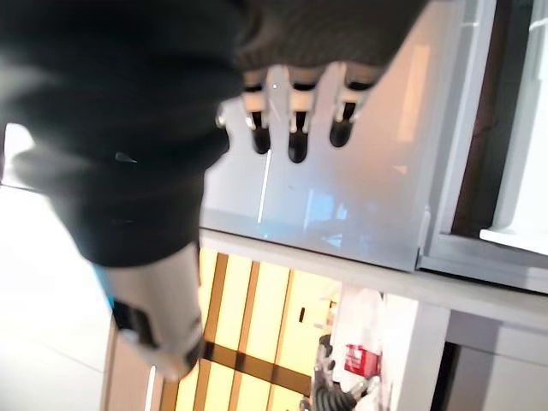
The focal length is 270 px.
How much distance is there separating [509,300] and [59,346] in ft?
3.781

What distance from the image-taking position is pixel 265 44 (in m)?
0.070

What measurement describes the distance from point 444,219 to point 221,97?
0.549 metres

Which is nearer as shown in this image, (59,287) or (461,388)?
(461,388)

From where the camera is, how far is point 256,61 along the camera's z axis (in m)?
0.078

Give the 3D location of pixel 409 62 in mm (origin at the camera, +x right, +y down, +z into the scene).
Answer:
(241, -255, 440)

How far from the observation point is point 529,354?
348 millimetres

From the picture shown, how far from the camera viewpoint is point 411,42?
0.438m

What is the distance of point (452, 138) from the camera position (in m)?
0.474

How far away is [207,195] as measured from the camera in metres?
0.504

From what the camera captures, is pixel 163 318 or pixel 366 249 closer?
pixel 163 318

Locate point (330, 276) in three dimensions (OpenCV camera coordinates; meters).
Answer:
(0.102, 0.084, 0.397)

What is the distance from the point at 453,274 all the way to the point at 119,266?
55.7cm

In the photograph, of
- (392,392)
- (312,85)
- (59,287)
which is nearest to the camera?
(312,85)

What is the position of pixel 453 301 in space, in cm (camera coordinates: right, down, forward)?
(24.5, 10.6, 34.7)

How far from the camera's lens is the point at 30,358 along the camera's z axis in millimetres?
897

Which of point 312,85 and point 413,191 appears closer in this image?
point 312,85

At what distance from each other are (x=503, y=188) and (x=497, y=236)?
12.7cm

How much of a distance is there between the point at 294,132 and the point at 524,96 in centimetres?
51.6

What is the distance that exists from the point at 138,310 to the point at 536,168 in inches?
22.95

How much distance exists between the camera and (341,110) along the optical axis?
0.465 ft

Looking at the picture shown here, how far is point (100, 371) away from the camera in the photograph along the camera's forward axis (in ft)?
2.734

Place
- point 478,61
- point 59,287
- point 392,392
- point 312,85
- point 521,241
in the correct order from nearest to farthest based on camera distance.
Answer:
point 312,85 → point 521,241 → point 392,392 → point 478,61 → point 59,287
